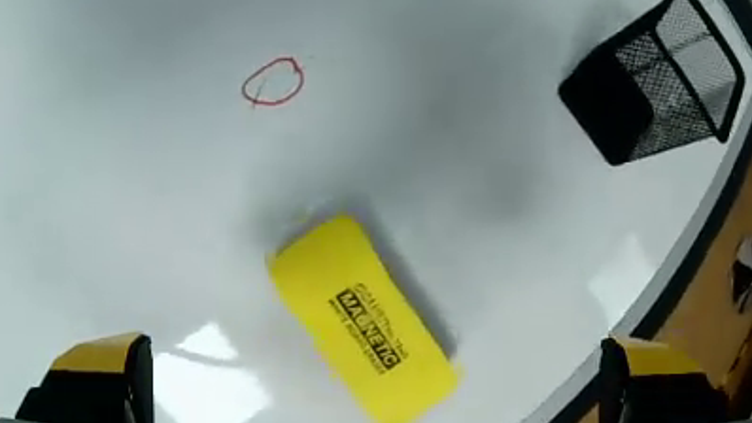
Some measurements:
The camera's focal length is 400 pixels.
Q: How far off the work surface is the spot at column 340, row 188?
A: about 0 millimeters
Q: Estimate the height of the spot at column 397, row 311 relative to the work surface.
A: about 27 millimeters
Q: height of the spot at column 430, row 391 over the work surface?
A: about 28 millimeters
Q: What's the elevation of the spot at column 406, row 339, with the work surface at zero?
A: about 27 millimeters
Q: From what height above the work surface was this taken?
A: about 211 millimeters
